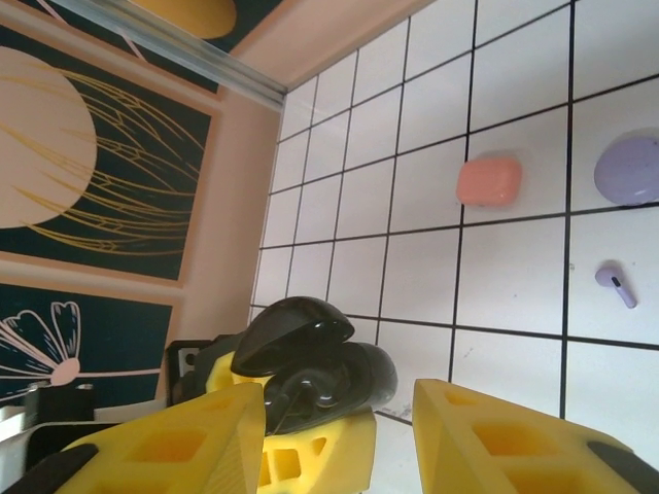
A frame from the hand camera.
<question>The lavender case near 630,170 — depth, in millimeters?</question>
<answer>286 mm</answer>
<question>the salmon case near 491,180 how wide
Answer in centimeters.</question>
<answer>5.9 cm</answer>
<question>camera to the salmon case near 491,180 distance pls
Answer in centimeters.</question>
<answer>37.1 cm</answer>
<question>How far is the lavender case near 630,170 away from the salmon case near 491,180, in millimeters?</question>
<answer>107 mm</answer>
